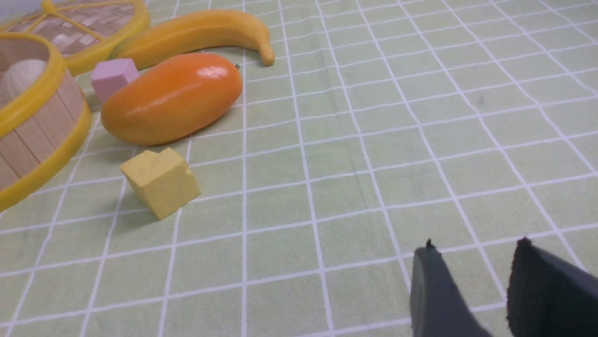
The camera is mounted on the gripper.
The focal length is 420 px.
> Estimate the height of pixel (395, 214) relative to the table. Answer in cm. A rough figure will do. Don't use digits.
Zero centimetres.
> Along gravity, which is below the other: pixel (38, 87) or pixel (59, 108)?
Pixel (59, 108).
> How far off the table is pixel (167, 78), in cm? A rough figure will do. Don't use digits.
Five centimetres.
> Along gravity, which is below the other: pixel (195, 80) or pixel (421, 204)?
Pixel (421, 204).
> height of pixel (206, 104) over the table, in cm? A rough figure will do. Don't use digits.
Three centimetres.
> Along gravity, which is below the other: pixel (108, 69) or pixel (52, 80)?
Pixel (108, 69).
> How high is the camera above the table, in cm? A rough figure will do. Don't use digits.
Twenty-two centimetres.
